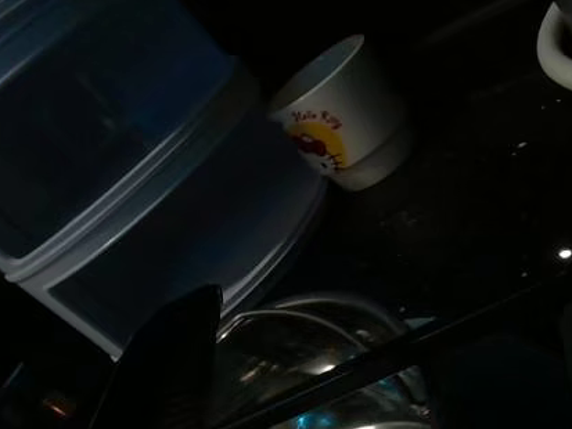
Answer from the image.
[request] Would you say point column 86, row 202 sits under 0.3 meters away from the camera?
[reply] no
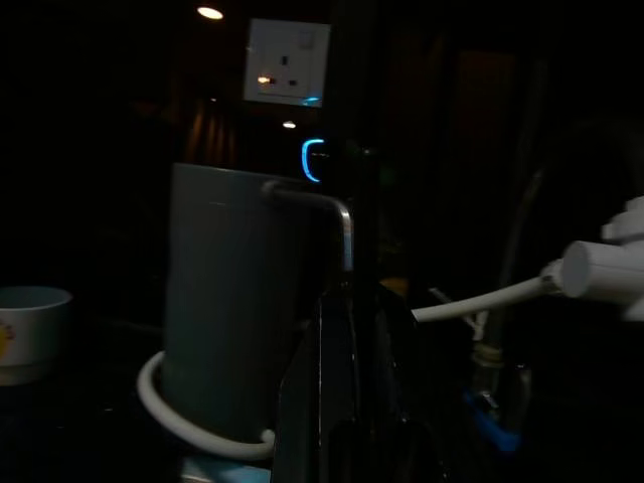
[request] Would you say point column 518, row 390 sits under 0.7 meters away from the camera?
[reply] yes
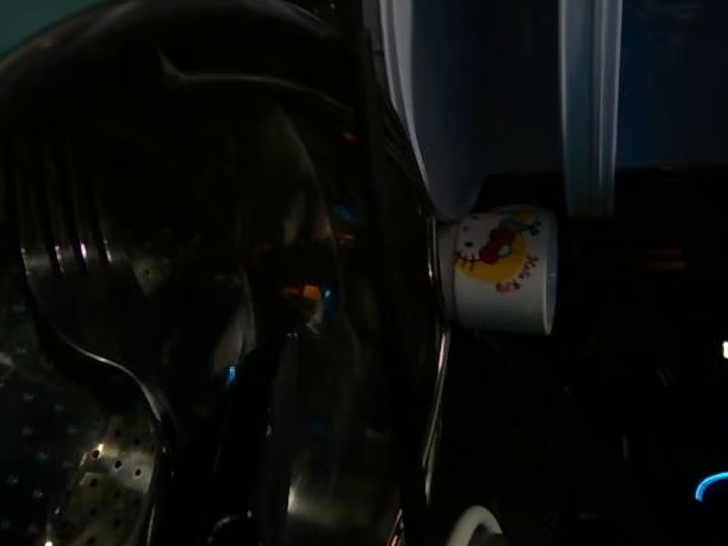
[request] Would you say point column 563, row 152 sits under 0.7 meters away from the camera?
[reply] yes
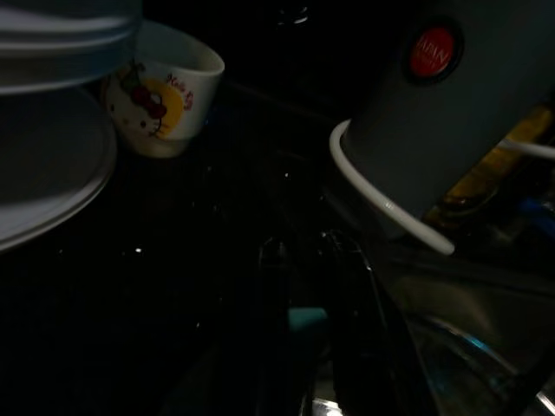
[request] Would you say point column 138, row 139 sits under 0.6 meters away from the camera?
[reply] yes
